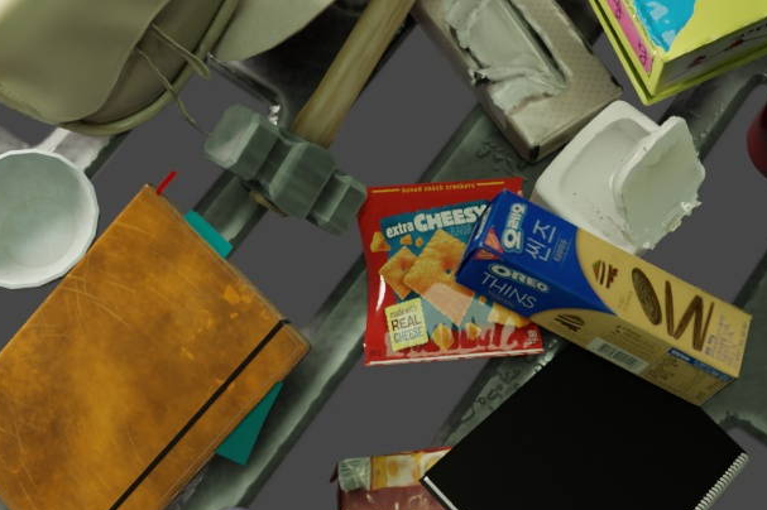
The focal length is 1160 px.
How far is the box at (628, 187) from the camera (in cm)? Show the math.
Edges: (573, 137), (695, 207)
True span ≈ 10.2 cm
Apparent span = √((695 − 573)² + (207 − 137)²) = 141 px
Distance = focal length × true span / apparent span = 1160 × 10.2 / 141 = 83.9 cm
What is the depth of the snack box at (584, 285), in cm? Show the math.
Edges: (473, 232), (740, 369)
True span ≈ 21.2 cm
Apparent span = √((740 − 473)² + (369 − 232)²) = 300 px
Distance = focal length × true span / apparent span = 1160 × 21.2 / 300 = 82.0 cm
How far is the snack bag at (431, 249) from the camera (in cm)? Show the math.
Edges: (447, 182), (447, 361)
True span ≈ 13.2 cm
Apparent span = 361 − 182 = 179 px
Distance = focal length × true span / apparent span = 1160 × 13.2 / 179 = 85.5 cm
